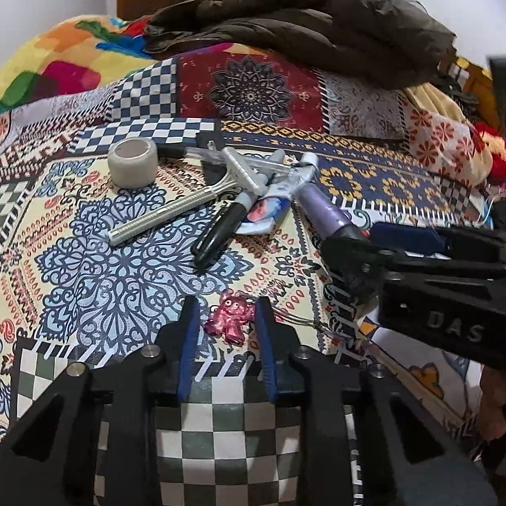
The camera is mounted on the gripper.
Camera directions only: what left/right, up/down and forward/back move takes the pink charm at (228, 316) to the squeezed tube at (268, 206)? (Unit: inches) Right by 1.0 in, up by 2.4 in and forward by 1.4 in
When the black marker at (223, 228) is moved to the tape roll at (133, 161), does it go right or left in the photo? Left
If the squeezed tube at (268, 206) stays put, which way does the colourful pillow at (65, 65) go to reach it, right or left? Right
Compared with the white razor at (170, 211), is the colourful pillow at (65, 65) further right or left in the photo? Left
With the colourful pillow at (65, 65) as the fixed target, is the squeezed tube at (268, 206) moved down or up in the image? Up
To end up at the colourful pillow at (65, 65), does the squeezed tube at (268, 206) have to move farther from the camera or closer to it? Farther
To bring the tape roll at (133, 161) over to the pink charm at (228, 316), does the robot need to move it down or up in the image? Down
Image-space vertical direction needed to move the colourful pillow at (65, 65) onto the black marker at (223, 228): up or down? Down
